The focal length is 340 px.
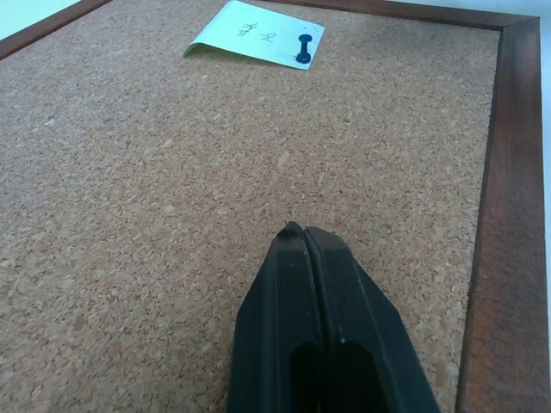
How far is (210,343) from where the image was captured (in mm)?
87

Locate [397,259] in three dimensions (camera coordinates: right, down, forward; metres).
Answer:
(0.036, 0.015, 0.099)

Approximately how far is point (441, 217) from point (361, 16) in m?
0.154

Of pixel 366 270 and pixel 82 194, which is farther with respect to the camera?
pixel 82 194

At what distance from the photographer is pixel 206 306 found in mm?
93

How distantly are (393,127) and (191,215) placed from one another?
8.7cm

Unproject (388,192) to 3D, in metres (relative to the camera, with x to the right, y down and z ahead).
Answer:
(0.039, -0.006, 0.116)

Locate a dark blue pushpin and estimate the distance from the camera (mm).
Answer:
[303, 49], 175 mm

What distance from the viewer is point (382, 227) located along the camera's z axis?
0.107m

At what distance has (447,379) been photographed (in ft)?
0.259

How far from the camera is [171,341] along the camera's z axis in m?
0.088

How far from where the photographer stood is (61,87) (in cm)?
16.9

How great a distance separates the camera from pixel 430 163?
12.3 centimetres

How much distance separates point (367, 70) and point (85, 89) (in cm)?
14.0

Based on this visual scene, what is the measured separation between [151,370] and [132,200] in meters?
0.059

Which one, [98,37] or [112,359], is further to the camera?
[98,37]

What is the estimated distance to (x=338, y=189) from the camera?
0.384 ft
